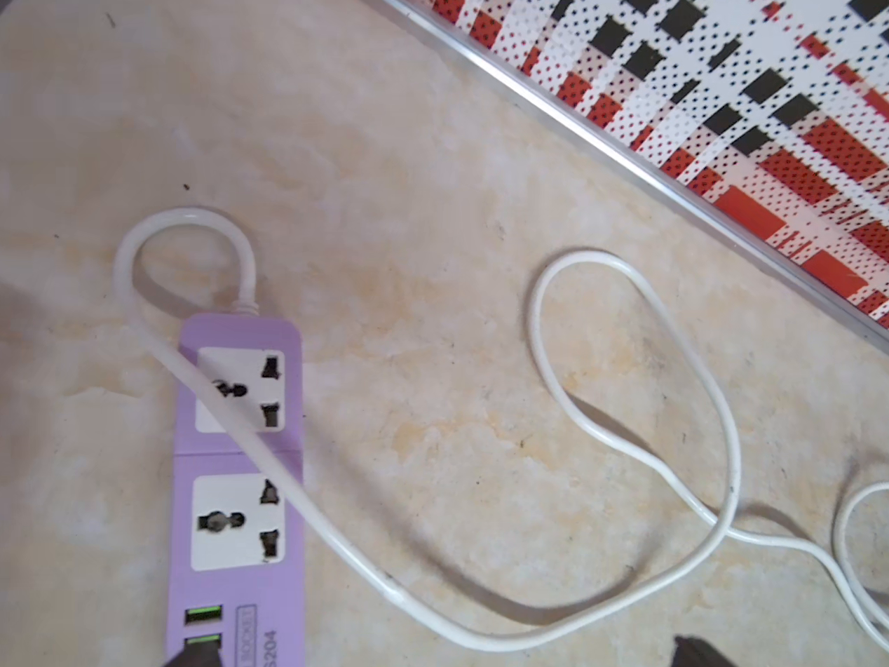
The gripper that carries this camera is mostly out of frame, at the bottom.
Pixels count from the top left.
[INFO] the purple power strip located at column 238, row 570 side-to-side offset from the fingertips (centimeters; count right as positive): -8
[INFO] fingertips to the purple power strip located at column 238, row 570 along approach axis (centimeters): 8
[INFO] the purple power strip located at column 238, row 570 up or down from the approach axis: down
